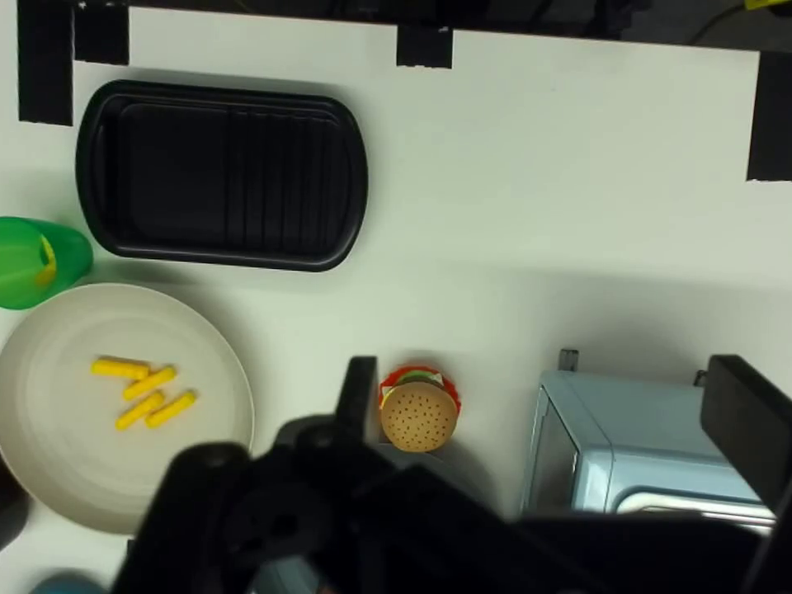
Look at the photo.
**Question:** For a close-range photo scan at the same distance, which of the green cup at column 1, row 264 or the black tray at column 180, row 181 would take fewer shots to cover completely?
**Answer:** the green cup

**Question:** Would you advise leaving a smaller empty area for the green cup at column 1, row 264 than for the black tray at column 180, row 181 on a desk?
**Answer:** yes

